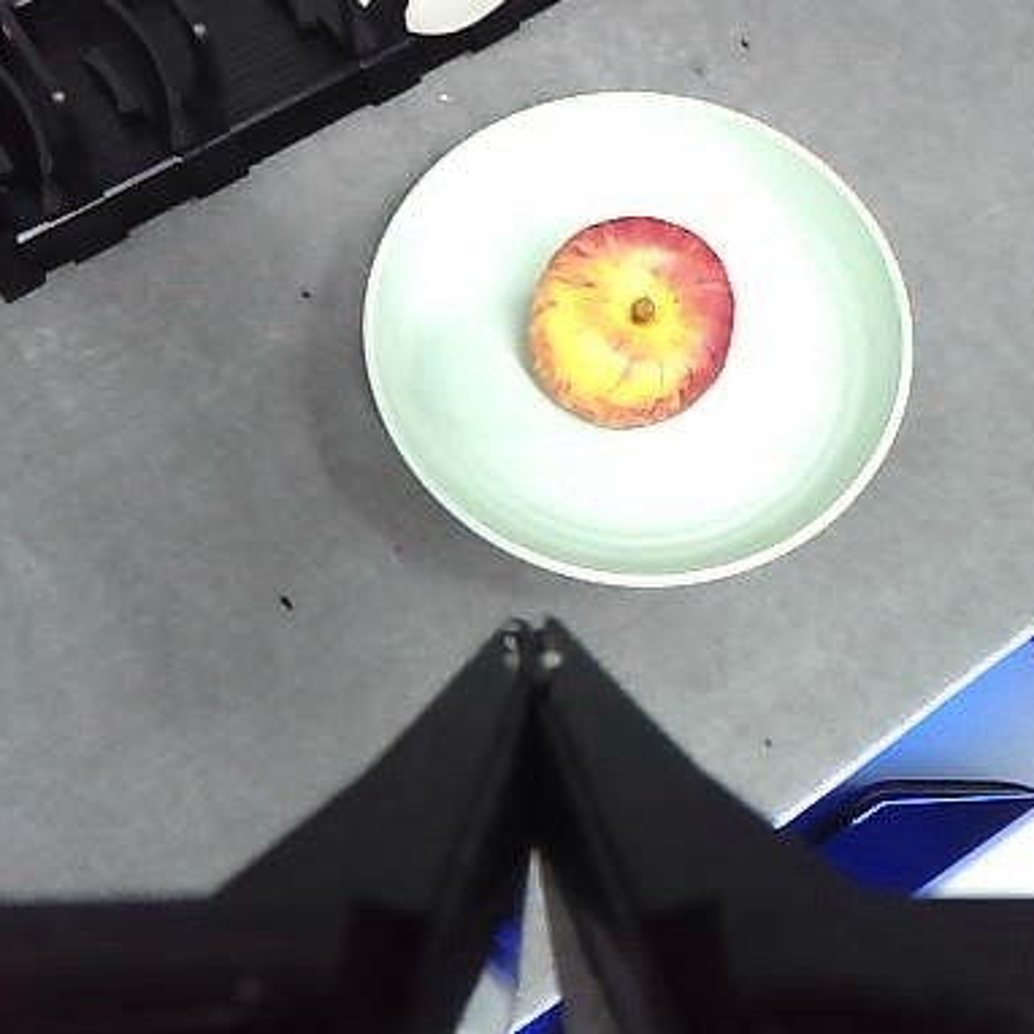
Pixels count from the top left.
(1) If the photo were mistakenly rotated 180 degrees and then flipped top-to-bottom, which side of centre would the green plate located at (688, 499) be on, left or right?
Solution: Left
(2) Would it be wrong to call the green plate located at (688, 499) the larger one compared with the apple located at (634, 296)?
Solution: No
